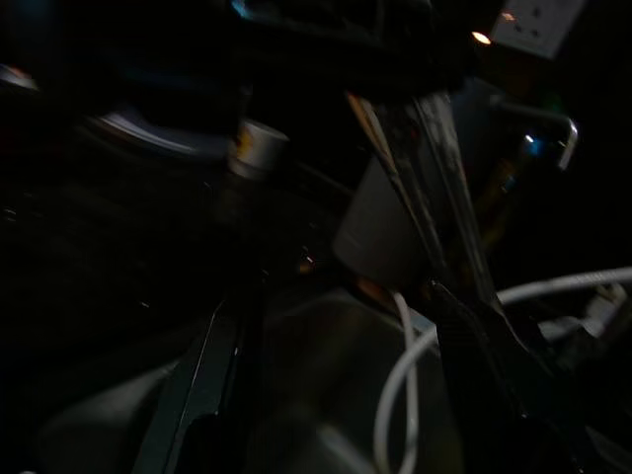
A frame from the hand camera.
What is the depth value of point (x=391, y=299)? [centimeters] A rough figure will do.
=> 48 centimeters
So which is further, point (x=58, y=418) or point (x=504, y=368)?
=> Point (x=58, y=418)
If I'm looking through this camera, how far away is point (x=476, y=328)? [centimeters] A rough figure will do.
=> 8 centimeters
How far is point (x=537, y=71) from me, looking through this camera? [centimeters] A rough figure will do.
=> 48 centimeters
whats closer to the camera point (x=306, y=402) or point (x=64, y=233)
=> Point (x=64, y=233)
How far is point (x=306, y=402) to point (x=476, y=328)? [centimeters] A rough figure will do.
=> 43 centimeters
